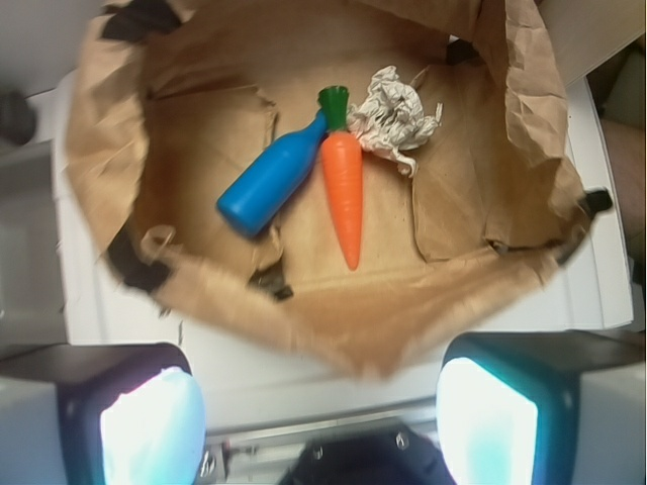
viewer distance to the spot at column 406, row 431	9 inches
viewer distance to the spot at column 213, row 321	5 inches
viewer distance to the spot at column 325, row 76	10 inches
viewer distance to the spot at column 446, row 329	5 inches
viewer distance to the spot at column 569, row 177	6 inches
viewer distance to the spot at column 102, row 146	6 inches
